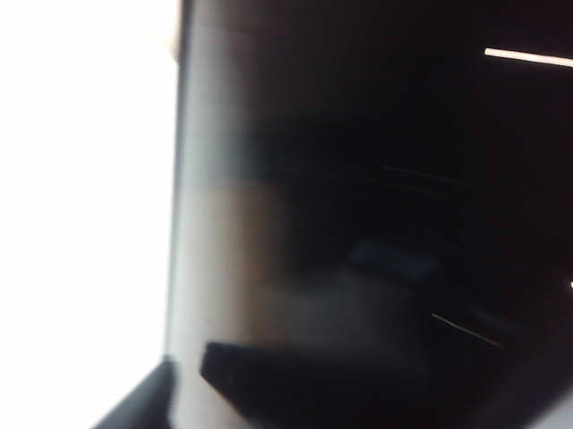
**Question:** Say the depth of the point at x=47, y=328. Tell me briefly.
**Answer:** The depth is 11 inches.

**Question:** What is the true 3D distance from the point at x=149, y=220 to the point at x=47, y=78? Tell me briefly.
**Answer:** roughly 7 inches

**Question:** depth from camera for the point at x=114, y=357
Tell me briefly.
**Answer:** Approximately 8 inches.

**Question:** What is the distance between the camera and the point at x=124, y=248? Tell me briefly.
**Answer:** Depth: 8 inches.

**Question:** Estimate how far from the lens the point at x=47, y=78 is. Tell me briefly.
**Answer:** About 12 inches from the camera.

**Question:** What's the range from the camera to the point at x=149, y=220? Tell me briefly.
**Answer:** 8 inches, roughly.

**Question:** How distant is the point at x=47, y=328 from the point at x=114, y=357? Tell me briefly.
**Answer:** Straight line: 3 inches.

